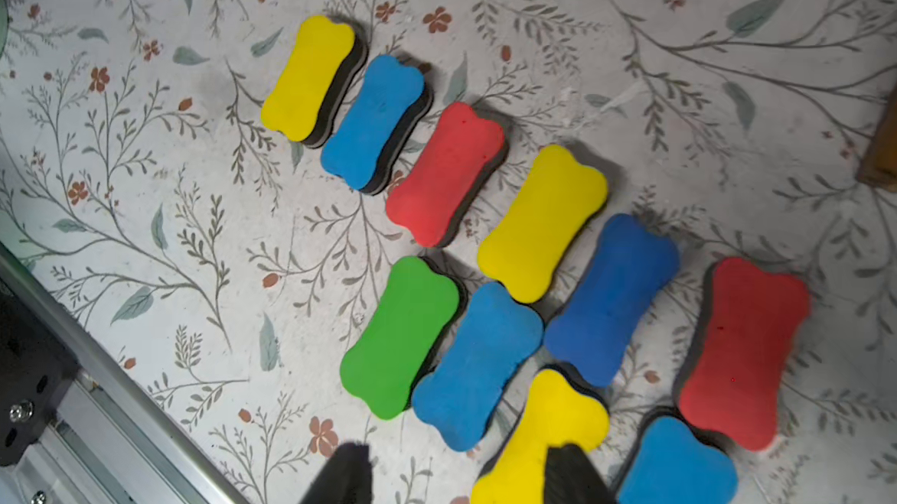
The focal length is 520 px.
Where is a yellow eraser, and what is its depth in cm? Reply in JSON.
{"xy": [563, 193], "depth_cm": 25.5}
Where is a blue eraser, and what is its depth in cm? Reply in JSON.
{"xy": [456, 394], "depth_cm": 24.7}
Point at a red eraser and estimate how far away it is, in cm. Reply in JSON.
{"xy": [757, 305], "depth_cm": 22.2}
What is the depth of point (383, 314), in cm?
26.4
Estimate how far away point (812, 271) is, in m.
0.24
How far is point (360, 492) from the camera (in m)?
0.09
